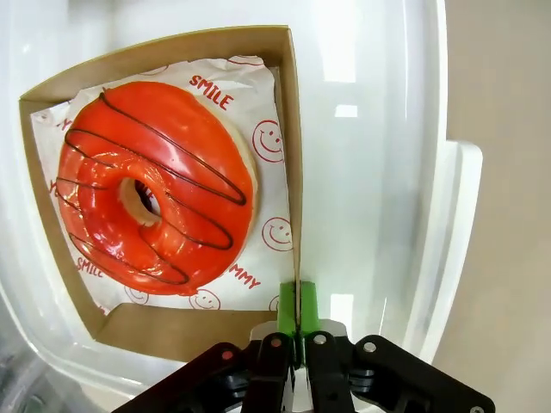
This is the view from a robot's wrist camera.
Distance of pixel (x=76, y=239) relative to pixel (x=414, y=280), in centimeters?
Roughly 15.3 centimeters.
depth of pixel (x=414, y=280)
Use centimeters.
Roughly 12.5 centimeters.
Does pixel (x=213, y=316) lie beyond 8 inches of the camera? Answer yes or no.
No.
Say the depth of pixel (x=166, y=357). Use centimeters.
Roughly 14.2 centimeters.
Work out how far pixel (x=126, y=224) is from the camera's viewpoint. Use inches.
Roughly 4.7 inches.
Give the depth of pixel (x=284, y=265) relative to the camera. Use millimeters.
Roughly 147 millimeters.
